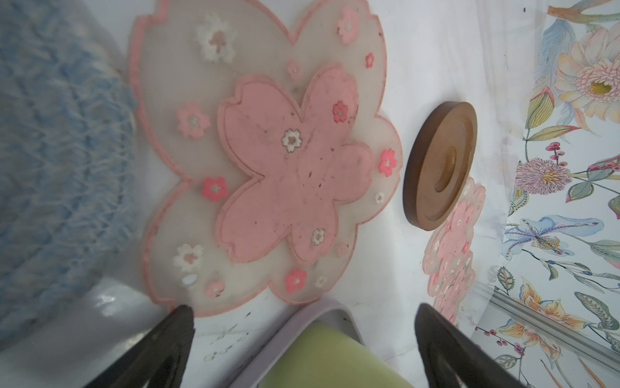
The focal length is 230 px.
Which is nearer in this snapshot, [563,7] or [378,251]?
[378,251]

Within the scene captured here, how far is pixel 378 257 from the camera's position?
7.62 inches

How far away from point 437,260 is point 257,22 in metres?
0.304

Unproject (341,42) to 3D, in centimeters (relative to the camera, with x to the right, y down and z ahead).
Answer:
(1.5, -6.8, 10.8)

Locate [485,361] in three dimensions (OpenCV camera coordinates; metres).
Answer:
(0.050, 0.044, 0.067)

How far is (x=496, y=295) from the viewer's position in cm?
77.1

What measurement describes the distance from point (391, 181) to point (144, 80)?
0.150m

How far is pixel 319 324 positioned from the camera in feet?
0.487

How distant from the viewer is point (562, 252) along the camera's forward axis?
556 mm

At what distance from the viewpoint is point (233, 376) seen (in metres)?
0.127

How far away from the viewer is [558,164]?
0.448 meters

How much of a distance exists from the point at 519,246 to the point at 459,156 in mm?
597

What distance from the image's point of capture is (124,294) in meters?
0.081

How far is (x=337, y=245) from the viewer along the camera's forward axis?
15.2 cm

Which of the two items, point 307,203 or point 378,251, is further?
point 378,251

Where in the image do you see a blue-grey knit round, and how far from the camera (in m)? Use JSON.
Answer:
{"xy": [44, 165], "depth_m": 0.057}

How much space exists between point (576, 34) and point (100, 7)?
0.537 m

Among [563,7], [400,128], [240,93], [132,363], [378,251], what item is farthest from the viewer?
[563,7]
